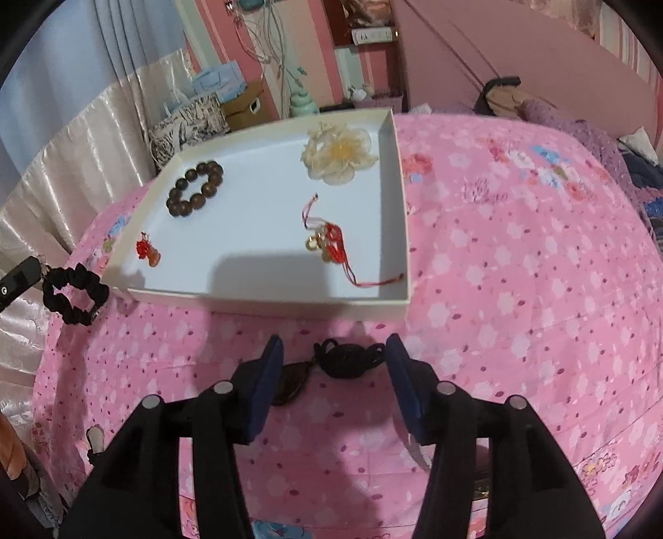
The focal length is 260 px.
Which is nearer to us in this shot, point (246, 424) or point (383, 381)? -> point (246, 424)
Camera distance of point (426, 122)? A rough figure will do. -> 27 centimeters
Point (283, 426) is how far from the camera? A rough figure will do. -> 14 centimeters
